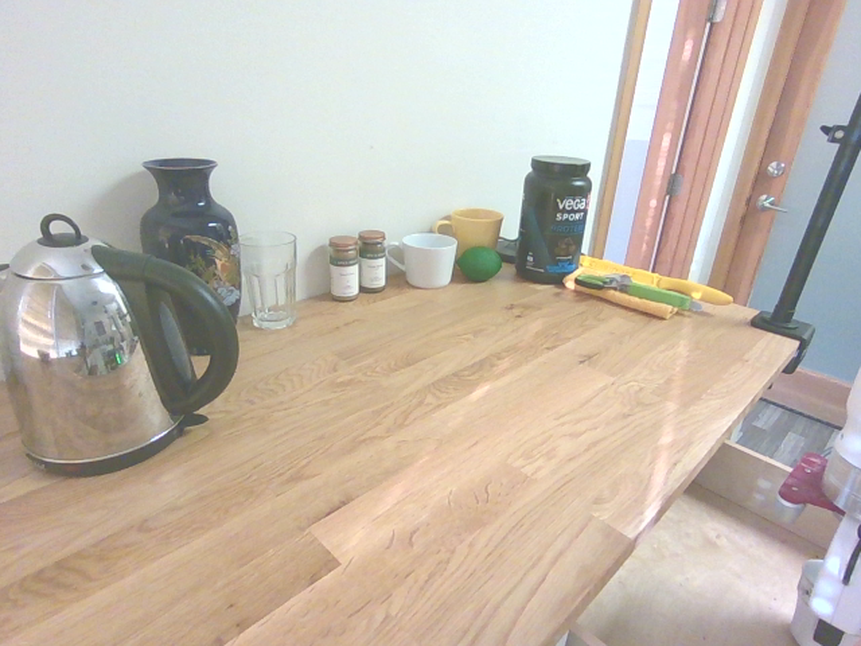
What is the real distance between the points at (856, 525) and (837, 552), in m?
0.045
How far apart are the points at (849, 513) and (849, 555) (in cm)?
4.7
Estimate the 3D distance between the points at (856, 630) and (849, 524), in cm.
8.5
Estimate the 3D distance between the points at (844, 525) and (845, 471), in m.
0.047
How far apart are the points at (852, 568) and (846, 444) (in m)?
0.107
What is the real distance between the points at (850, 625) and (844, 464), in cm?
12.9
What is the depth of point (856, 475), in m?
0.452
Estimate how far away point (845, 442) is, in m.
0.468
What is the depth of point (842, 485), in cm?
46.5
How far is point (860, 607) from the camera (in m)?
0.421
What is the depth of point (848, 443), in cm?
46.4
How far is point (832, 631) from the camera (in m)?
0.520
